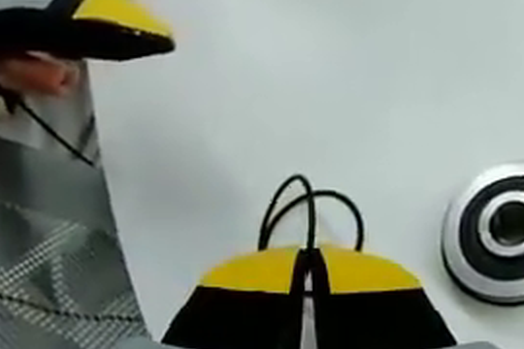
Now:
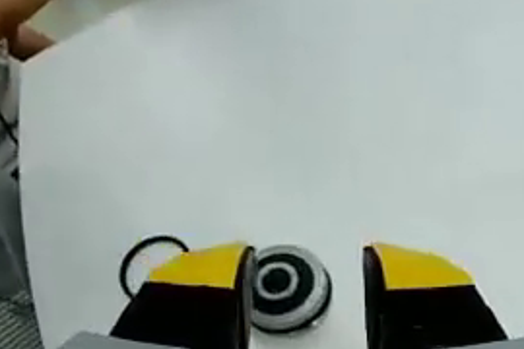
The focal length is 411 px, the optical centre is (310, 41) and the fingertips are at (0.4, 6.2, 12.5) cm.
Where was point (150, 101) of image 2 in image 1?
[237, 34]
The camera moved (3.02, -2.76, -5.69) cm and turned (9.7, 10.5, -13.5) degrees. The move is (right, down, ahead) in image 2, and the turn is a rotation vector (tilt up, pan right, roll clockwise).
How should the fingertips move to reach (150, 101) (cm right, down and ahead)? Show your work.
Match in image 1: (237, 34)
Lens distortion: too large to triangulate
Estimated depth: about 33.3 cm
Right of the camera: about -13.7 cm
Down from the camera: about 5.2 cm
Offset = (right, down, depth) - fingertips = (-13.7, 5.2, 33.3) - (0.4, 6.2, 12.5) = (-14.1, -1.0, 20.8) cm
Between the fingers? no
